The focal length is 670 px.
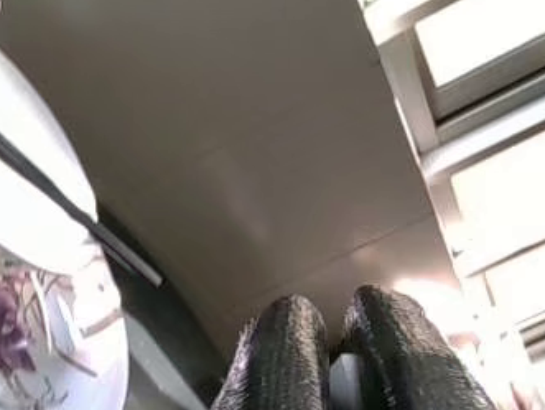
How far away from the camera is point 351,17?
1.636 ft

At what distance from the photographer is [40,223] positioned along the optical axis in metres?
0.28

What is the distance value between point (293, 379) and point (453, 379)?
0.02 meters

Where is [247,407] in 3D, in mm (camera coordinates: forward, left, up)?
(67, 3, -21)

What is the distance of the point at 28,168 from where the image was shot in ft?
0.93

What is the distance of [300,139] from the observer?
1.878ft

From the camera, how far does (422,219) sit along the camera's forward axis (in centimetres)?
69.6

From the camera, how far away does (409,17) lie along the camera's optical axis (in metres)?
0.77

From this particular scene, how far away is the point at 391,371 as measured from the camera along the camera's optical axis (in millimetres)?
72

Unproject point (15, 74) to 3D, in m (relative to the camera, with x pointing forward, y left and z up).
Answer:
(0.332, 0.126, 0.063)

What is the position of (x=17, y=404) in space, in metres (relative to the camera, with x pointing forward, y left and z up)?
(0.263, 0.104, -0.081)

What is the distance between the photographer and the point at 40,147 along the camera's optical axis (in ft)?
1.05

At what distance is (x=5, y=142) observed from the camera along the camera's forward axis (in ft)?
0.90

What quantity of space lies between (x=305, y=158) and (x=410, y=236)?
0.18 metres
